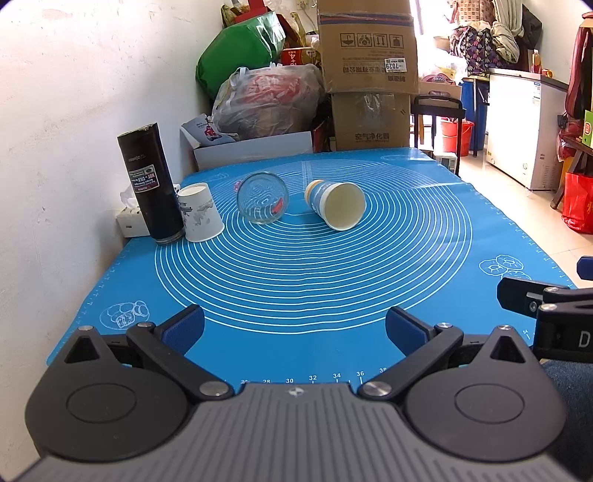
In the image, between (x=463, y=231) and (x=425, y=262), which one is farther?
(x=463, y=231)

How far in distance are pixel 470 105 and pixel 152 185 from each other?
2.49 m

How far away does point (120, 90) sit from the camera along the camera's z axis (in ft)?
1.38

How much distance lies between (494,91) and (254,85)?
6.517 feet

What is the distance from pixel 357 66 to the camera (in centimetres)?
58.6

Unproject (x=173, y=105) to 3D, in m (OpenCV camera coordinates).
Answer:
(-0.350, -0.387, 0.657)

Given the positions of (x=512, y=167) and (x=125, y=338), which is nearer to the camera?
(x=125, y=338)

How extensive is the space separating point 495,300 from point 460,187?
0.31 metres

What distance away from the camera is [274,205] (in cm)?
43.4

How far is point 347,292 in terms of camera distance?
283mm

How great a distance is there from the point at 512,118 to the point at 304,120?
174.3cm

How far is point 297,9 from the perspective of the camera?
1.24 metres

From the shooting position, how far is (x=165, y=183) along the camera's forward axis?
14.78 inches

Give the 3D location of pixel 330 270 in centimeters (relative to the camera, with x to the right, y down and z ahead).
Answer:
(3.7, 3.2, 31.6)

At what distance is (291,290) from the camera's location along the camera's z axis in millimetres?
298

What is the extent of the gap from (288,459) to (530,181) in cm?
208.2

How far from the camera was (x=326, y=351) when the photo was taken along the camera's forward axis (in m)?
0.22

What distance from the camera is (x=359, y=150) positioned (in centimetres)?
73.2

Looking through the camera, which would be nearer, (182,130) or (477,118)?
(182,130)

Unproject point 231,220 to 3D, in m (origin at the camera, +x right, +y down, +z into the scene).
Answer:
(-0.111, -0.036, 0.456)

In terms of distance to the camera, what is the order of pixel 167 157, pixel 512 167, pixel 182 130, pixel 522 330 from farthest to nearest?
pixel 512 167, pixel 182 130, pixel 167 157, pixel 522 330

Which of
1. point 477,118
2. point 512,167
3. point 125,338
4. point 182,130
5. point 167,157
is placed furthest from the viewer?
point 477,118

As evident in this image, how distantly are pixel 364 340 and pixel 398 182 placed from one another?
380 millimetres
